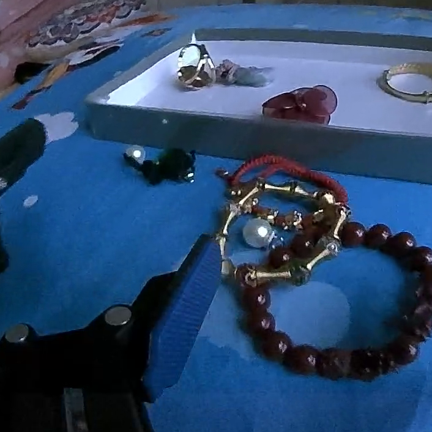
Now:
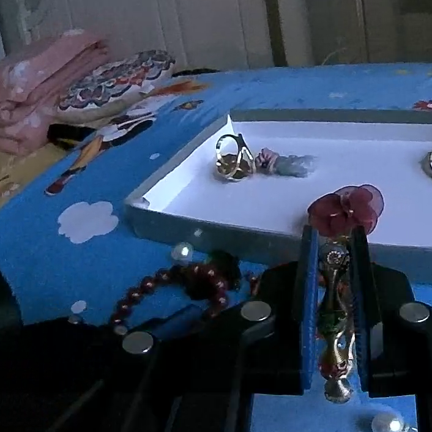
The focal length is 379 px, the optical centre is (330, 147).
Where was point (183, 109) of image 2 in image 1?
[150, 36]
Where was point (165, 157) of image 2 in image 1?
[128, 67]
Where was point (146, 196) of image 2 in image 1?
[107, 95]
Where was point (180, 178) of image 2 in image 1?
[141, 87]
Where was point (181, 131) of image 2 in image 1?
[147, 50]
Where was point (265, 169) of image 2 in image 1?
[225, 79]
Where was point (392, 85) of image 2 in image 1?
[357, 21]
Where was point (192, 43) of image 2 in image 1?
out of view
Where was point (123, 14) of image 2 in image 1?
out of view
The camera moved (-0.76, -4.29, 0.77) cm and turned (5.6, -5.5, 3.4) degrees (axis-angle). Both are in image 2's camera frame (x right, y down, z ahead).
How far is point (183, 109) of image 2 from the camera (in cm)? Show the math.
Same point in image 1: (150, 36)
Lens distortion: too large to triangulate
Depth by eye ≈ 51.0 cm
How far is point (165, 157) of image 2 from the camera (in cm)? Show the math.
Same point in image 1: (128, 67)
Lens distortion: too large to triangulate
Depth by eye ≈ 39.0 cm
